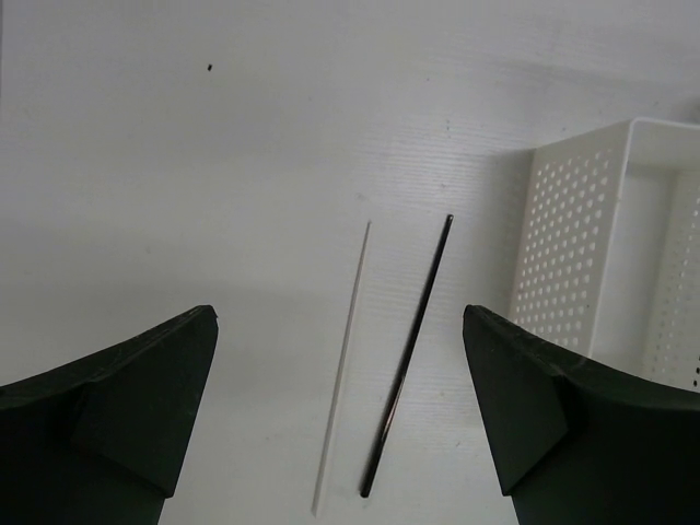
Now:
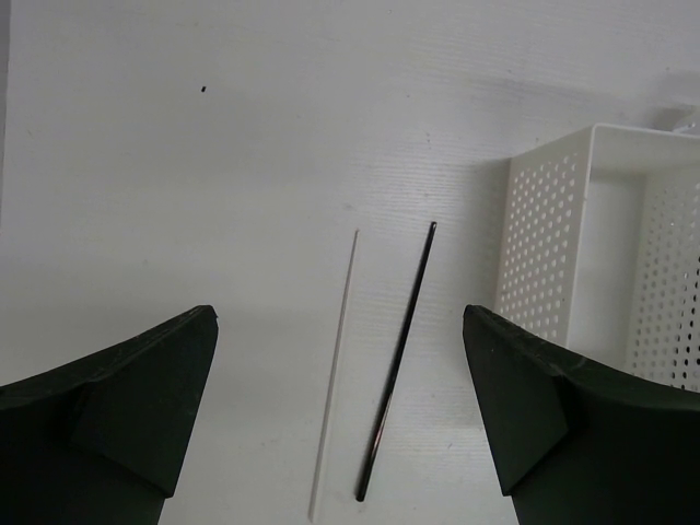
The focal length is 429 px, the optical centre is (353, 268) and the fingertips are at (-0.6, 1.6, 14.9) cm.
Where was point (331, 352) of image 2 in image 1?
[339, 347]
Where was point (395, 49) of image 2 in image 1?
[416, 28]
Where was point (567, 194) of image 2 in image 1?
[597, 193]
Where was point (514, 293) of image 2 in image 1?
[532, 293]
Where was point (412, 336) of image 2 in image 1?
[423, 333]
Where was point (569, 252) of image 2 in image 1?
[596, 255]
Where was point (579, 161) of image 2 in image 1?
[613, 158]
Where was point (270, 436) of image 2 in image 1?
[275, 430]
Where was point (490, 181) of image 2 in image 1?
[512, 172]
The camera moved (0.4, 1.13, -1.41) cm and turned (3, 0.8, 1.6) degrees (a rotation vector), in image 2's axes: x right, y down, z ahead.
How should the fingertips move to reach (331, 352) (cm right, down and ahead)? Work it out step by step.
Same point in image 1: (339, 347)
Lens distortion: small
Without the rotation = (339, 347) rotated by (-3, -0.8, -1.6) degrees = (335, 371)
Parallax in y = 371 - 352 = 19 px
Pixels from centre = 371 - 268 = 103 px
Depth = (focal length * move down - pixels from centre * move ahead) / parallax = (429 * 1.13 - 103 * (-1.41)) / 19 = (484.77 - (-145.23)) / 19 = 630 / 19 = 33.2 cm
Right of the camera = (x - centre x) * depth / focal length = (331 - 353) * 33.2 / 429 = -1.7 cm
Down from the camera = (y - centre y) * depth / focal length = (352 - 268) * 33.2 / 429 = 6.5 cm
Offset = (right, down, depth) - fingertips = (-1.7, 6.5, 33.2) - (-0.6, 1.6, 14.9) = (-1.1, 4.9, 18.3) cm
If I closed now, would that point be between the fingertips? no
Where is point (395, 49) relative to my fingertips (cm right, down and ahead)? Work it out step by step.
Same point in image 1: (416, 28)
Lens distortion: small
Without the rotation = (416, 28) rotated by (-3, -0.8, -1.6) degrees = (402, 56)
Parallax in x = 402 - 395 = 7 px, too small to triangulate
Depth by eye ≈ 32.3 cm
Right of the camera = (x - centre x) * depth / focal length = (395 - 353) * 32.3 / 429 = 3.2 cm
Down from the camera = (y - centre y) * depth / focal length = (49 - 268) * 32.3 / 429 = -16.5 cm
Offset = (right, down, depth) - fingertips = (3.2, -16.5, 32.3) - (-0.6, 1.6, 14.9) = (3.8, -18.1, 17.4) cm
If I closed now, would that point be between the fingertips? no
